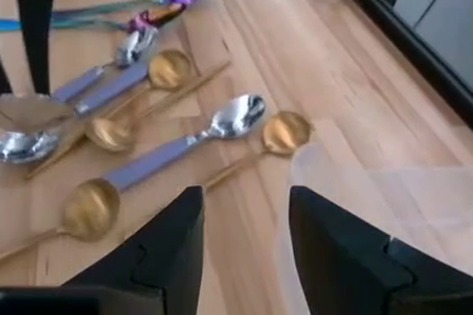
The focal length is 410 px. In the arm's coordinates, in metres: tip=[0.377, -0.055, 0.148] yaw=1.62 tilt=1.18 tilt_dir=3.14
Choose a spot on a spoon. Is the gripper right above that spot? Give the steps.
Spoon: pixel (93, 202)
Where the gripper would land: below the image
Gap right in the image ~ -0.072 m
Gap up in the image ~ 0.092 m
Image right, in the arm's axes = (cos(yaw), sin(yaw)) = (cos(1.62), sin(1.62)) = (-0.049, 0.999)
Image up, in the arm's axes = (-sin(yaw), cos(yaw)) = (-0.999, -0.049)
Move = gap right * image right + gap up * image up = -0.072 * (-0.049, 0.999) + 0.092 * (-0.999, -0.049) = (-0.088, -0.076) m
Goal = tip + move = (0.377, -0.055) + (-0.088, -0.076) = (0.289, -0.131) m
Length of the move = sqrt((-0.088)**2 + (-0.076)**2) = 0.116 m
Lined up (within 0.02 m)? 0.116 >= 0.02, so no
